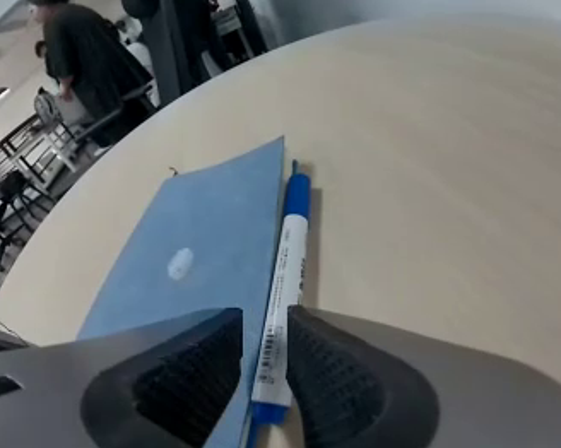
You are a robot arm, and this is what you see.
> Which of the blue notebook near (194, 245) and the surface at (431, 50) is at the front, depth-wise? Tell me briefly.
The blue notebook near (194, 245), I think.
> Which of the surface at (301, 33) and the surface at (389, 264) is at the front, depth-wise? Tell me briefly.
The surface at (389, 264), I think.
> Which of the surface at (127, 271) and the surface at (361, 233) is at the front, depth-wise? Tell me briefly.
The surface at (361, 233), I think.
